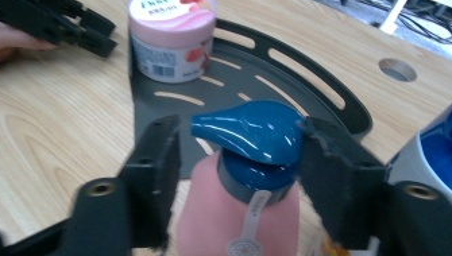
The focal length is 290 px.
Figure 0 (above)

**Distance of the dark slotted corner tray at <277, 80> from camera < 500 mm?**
yes

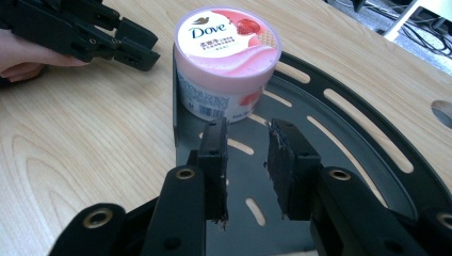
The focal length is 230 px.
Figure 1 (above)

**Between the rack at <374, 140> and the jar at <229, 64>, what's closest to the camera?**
the jar

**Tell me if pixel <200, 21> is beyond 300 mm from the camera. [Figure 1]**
no

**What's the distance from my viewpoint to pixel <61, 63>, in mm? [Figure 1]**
212 mm

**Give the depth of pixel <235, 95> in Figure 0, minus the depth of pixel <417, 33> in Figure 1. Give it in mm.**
-1207 mm

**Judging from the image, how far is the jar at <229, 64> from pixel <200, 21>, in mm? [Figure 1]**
57 mm

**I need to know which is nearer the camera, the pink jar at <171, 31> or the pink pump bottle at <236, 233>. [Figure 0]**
the pink pump bottle

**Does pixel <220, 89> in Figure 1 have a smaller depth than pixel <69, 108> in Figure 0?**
yes

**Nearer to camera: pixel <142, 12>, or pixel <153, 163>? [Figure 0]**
pixel <153, 163>

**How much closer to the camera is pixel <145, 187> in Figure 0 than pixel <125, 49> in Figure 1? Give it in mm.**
147 mm

